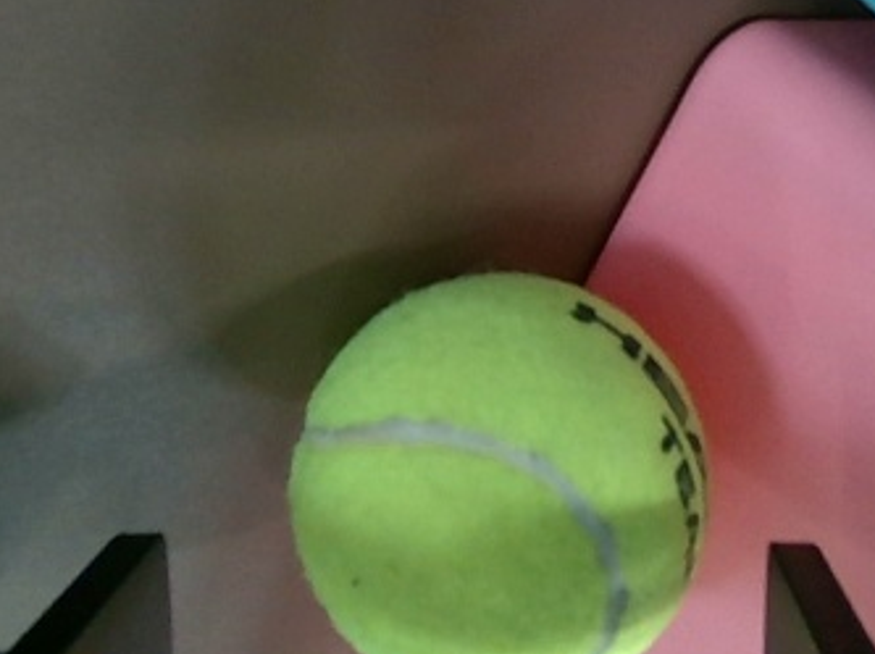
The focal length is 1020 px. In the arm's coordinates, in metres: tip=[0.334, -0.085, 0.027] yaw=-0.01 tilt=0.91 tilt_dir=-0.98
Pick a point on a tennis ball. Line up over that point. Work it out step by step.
Tennis ball: pixel (497, 466)
Where the gripper would land: (475, 563)
Error right in the picture: about 0.003 m
Error up in the picture: about 0.039 m
Picture right, in the arm's axes = (cos(yaw), sin(yaw)) = (cos(-0.01), sin(-0.01)) = (1.000, -0.010)
Picture up, in the arm's axes = (-sin(yaw), cos(yaw)) = (0.010, 1.000)
Move = error right * picture right + error up * picture up = 0.003 * (1.000, -0.010) + 0.039 * (0.010, 1.000) = (0.003, 0.039) m
Target = tip + move = (0.334, -0.085) + (0.003, 0.039) = (0.337, -0.046) m
Length of the move = sqrt(0.003^2 + 0.039^2) = 0.039 m
Lined up already (within 0.02 m)? 0.039 >= 0.02, so no
